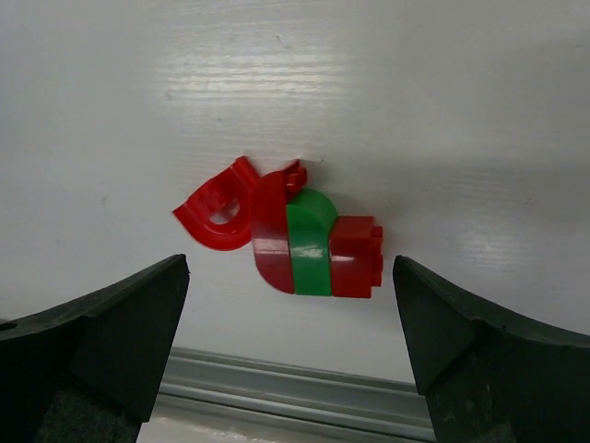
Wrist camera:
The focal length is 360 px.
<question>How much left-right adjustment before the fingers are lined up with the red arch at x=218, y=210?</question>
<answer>Left by 1.6 inches.</answer>
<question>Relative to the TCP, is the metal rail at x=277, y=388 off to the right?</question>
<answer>Nope.</answer>
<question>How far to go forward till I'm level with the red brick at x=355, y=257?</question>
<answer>0.5 inches.</answer>
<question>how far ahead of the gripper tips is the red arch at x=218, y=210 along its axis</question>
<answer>1.9 inches.</answer>
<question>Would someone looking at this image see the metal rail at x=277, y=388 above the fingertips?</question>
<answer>Nope.</answer>
